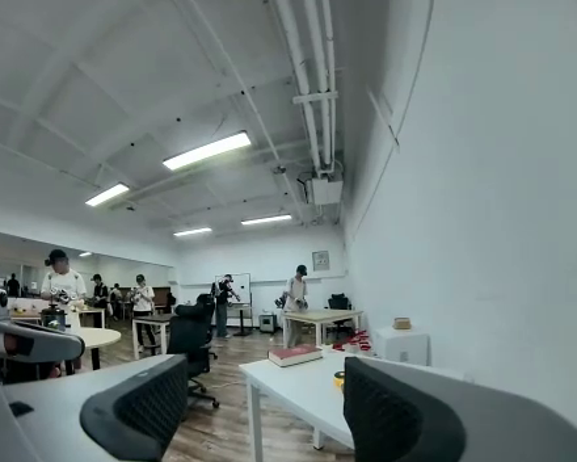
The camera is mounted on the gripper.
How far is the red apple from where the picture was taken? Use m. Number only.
not visible
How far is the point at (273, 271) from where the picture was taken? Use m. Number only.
5.75
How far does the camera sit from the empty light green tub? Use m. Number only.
can't see any empty light green tub
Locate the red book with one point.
(297, 355)
